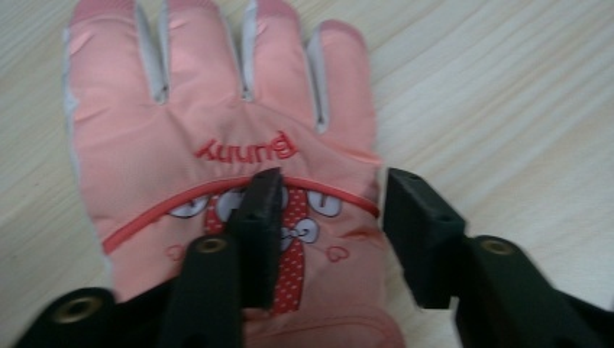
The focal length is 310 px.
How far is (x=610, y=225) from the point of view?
109 millimetres

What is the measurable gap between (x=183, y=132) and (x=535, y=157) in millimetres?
128

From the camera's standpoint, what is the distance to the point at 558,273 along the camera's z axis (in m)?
0.11

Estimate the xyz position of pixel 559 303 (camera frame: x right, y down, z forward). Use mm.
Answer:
(42, 21, 51)

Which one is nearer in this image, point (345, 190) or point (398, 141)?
point (345, 190)

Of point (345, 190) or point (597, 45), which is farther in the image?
point (597, 45)

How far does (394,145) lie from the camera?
12.9 centimetres

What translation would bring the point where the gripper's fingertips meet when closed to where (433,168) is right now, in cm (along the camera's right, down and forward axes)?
(4.0, -0.8, 1.1)

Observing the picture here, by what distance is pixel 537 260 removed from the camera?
0.359 feet

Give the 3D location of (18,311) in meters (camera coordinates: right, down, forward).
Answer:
(-0.125, 0.060, 0.136)

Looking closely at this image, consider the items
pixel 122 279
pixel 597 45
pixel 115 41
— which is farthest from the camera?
pixel 597 45

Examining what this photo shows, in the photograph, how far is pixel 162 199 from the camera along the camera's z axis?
3.47 inches

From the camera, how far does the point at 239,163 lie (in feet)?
0.29

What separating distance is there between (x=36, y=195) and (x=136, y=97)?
97 millimetres

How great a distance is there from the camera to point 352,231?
0.09 metres

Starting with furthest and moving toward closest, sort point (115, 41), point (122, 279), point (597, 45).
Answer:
point (597, 45)
point (115, 41)
point (122, 279)

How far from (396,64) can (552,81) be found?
0.06 m

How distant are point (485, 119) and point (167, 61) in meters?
0.12

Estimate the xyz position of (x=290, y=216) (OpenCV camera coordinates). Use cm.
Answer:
(-0.4, 1.2, 8.6)

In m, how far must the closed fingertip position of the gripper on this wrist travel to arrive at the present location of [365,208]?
0.02

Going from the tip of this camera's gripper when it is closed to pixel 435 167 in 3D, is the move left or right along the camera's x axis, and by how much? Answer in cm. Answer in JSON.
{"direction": "right", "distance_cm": 4.1}

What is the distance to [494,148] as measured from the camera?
0.12 metres

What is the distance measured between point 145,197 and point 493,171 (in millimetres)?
122

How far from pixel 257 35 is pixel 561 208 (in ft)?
0.43

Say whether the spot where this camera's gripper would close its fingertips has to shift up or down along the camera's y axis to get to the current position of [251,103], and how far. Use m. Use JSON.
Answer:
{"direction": "up", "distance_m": 0.030}

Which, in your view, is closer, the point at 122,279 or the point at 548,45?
the point at 122,279

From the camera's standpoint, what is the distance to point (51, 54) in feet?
0.57
